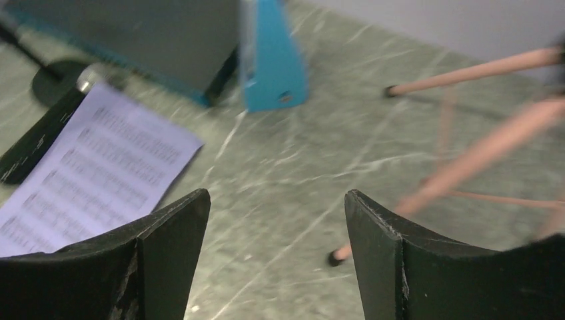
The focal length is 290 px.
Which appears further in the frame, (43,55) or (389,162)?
(43,55)

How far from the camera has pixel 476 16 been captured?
466mm

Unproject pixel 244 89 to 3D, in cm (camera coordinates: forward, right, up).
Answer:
(44.2, -6.6, 10.7)

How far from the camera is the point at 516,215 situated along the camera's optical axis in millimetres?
422

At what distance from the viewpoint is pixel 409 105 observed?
0.491 meters

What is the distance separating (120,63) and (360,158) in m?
0.435

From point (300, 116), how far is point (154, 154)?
24.5 cm

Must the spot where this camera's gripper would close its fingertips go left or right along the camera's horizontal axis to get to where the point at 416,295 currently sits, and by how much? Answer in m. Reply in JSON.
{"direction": "right", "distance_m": 0.036}

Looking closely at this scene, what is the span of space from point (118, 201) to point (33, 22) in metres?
0.383

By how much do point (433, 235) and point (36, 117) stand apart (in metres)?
0.635

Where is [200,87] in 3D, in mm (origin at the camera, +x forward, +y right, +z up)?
(460, -138, 114)

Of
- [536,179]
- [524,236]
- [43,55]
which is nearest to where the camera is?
[524,236]

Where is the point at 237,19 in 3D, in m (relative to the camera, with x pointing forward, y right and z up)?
(0.510, -0.089, 0.248)

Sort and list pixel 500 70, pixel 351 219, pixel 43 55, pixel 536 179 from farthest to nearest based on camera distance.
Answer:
pixel 43 55
pixel 536 179
pixel 500 70
pixel 351 219

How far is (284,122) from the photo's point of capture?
482mm

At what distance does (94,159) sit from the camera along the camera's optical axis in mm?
464

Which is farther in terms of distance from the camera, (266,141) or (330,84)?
(330,84)

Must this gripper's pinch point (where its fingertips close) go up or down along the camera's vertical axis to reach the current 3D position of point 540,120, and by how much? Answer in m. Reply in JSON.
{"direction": "up", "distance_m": 0.044}

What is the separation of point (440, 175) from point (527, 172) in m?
0.306

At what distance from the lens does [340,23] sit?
0.559m

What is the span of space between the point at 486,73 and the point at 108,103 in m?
0.551

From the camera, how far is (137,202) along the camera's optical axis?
17.16 inches

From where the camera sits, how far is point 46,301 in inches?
2.12

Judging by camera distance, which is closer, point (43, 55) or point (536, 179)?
point (536, 179)

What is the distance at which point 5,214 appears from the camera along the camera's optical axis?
0.433 metres

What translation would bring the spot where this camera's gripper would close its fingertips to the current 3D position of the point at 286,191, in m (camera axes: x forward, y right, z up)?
(0.291, 0.004, -0.031)

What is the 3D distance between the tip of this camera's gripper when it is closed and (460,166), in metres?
0.171
